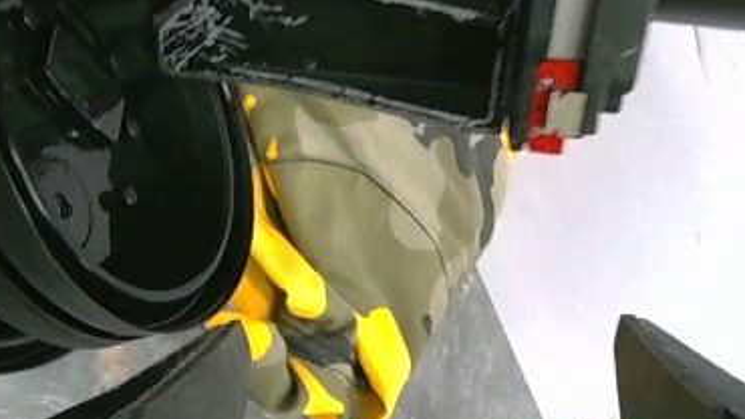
- In which lateral direction, left or right, does the camouflage cloth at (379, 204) sit relative to the gripper?
- Left
- What forward advance puts the fingertips level with the camouflage cloth? No need to be exact. Don't use digits.
- One hundred sixty millimetres
